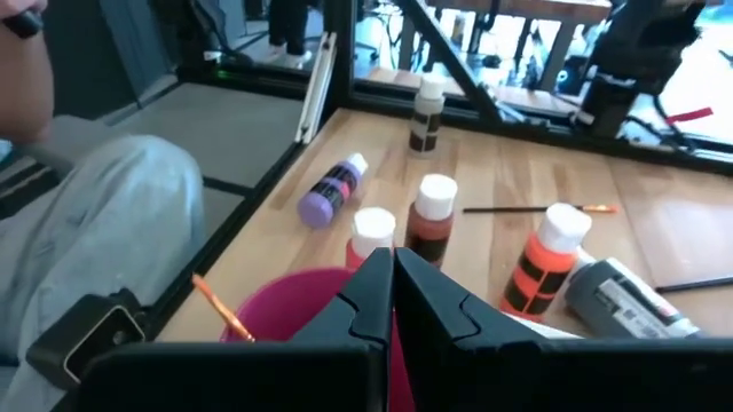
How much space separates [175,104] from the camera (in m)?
2.29

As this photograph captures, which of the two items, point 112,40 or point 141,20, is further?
point 141,20

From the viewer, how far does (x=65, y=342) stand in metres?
0.20

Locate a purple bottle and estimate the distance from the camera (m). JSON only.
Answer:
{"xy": [333, 190], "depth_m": 0.361}

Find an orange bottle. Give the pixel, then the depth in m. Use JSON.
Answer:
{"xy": [541, 258], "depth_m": 0.251}

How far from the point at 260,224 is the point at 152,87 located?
250.4cm

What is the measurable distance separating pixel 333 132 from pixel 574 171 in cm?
30.9

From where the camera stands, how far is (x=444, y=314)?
67 mm

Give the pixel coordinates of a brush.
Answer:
(220, 308)

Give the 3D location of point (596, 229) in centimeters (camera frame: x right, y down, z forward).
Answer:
(23.5, 2.7, 37.7)

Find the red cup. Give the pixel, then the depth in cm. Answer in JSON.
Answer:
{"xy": [300, 302], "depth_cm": 16.1}

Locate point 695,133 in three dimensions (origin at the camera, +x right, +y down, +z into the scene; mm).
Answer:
(457, -95, 509)

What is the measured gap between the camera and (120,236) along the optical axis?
358 mm

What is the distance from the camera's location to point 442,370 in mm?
66

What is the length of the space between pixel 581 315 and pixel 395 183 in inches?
8.66

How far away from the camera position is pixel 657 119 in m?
0.48

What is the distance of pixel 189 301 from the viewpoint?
292mm

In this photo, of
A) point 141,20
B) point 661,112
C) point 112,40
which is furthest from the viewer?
point 141,20

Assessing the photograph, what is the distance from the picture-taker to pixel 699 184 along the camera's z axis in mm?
447

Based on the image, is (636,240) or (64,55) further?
(64,55)

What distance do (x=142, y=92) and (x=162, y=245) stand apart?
7.837 feet
